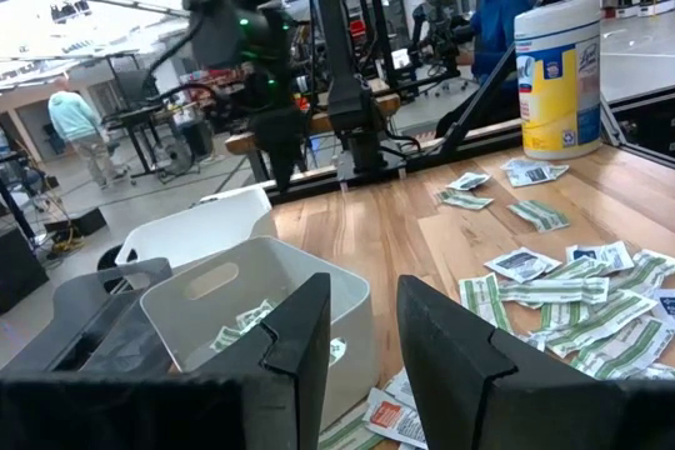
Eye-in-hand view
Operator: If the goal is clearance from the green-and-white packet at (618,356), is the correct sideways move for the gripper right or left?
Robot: Left.
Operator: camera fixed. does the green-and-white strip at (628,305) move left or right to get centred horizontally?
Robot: Left.
